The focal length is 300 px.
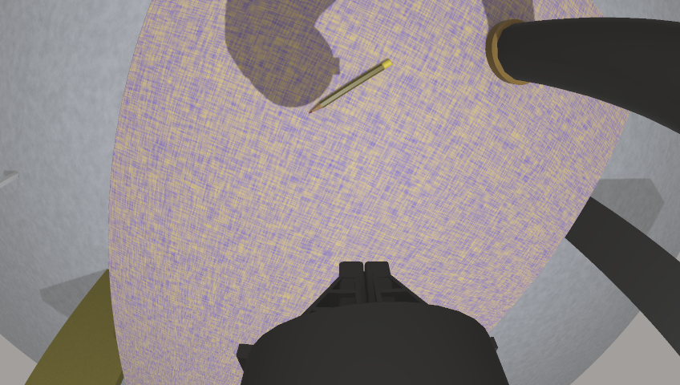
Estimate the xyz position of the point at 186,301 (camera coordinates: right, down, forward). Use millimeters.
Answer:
(-278, 198, 469)

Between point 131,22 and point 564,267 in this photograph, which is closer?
point 131,22

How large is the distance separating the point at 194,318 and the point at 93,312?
1.346 meters

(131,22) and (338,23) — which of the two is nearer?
(338,23)

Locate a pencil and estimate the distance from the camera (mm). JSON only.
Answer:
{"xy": [353, 85], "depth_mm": 337}

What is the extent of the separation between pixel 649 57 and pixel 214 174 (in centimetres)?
46.2

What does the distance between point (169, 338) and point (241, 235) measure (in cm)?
34.1

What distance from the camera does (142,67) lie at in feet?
1.022

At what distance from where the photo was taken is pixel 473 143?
0.382 metres

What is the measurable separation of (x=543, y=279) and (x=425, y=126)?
1.981 metres

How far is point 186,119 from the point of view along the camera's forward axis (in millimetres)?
346

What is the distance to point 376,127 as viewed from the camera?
0.367 metres

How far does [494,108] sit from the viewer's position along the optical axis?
0.362 m

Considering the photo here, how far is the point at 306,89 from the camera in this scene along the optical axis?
1.125ft

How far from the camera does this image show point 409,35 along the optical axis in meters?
0.322

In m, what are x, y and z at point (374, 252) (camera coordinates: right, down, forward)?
(0.051, 0.090, 0.442)

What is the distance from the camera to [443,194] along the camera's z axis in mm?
410

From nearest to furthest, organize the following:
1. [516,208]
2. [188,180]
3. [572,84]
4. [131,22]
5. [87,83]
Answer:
[572,84]
[188,180]
[516,208]
[131,22]
[87,83]
